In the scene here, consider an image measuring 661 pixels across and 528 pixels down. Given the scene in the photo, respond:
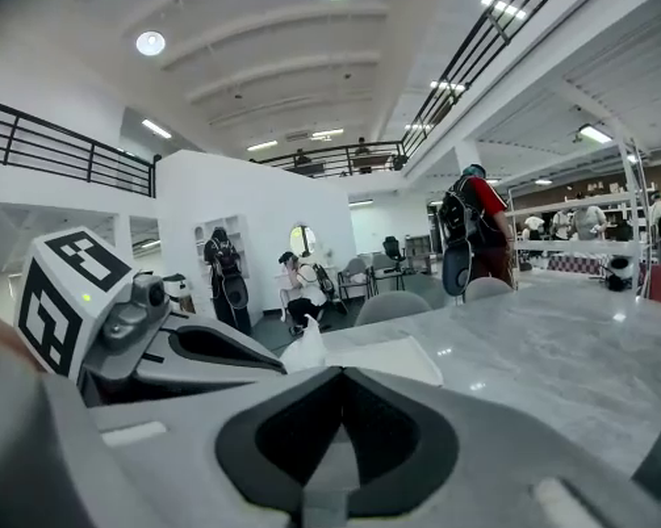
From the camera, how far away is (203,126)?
15.212ft

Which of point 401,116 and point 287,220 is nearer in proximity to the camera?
point 287,220

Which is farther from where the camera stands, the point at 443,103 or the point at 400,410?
the point at 443,103

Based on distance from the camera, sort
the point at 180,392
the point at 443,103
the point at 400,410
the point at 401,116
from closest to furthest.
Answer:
the point at 400,410 < the point at 180,392 < the point at 443,103 < the point at 401,116

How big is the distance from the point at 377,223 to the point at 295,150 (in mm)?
3638

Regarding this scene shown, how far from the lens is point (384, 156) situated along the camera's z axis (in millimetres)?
4391

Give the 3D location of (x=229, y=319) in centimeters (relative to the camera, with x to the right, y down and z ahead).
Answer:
(-143.7, 77.6, 260.1)

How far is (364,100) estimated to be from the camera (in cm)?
466.5

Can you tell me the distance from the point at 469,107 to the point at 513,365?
9.887 feet

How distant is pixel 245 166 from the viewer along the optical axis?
3.195 meters

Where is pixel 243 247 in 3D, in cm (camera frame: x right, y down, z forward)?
(-144.6, -27.8, 318.9)

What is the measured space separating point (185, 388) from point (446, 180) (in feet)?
18.000

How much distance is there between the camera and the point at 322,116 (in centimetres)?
506.5

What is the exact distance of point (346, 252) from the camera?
3290 mm

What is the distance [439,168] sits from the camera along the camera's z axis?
3462mm

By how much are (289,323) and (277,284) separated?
66.0 cm

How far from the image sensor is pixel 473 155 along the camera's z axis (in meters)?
2.264

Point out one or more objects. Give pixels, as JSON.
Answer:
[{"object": "bag", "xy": [304, 350]}]
